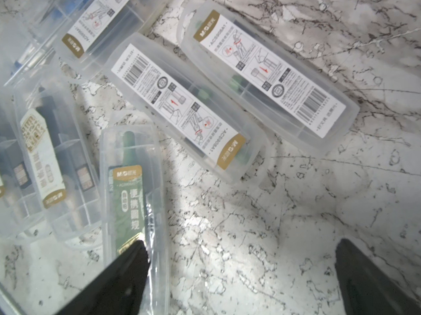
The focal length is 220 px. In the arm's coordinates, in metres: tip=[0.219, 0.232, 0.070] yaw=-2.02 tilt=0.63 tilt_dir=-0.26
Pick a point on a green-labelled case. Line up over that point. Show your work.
Green-labelled case: at (129, 192)
Going straight down, the gripper lands at: (254, 221)
Error right in the picture ≈ -0.085 m
Error up in the picture ≈ 0.020 m
Picture right, in the arm's axes = (cos(yaw), sin(yaw)) = (cos(-2.02), sin(-2.02)) = (-0.434, -0.901)
Picture up, in the arm's axes = (-sin(yaw), cos(yaw)) = (0.901, -0.434)
Move = error right * picture right + error up * picture up = -0.085 * (-0.434, -0.901) + 0.020 * (0.901, -0.434) = (0.055, 0.068) m
Goal = tip + move = (0.219, 0.232) + (0.055, 0.068) = (0.274, 0.300) m
Distance to move = sqrt(0.055^2 + 0.068^2) = 0.087 m
Lined up before the move (within 0.02 m)? 0.087 >= 0.02, so no
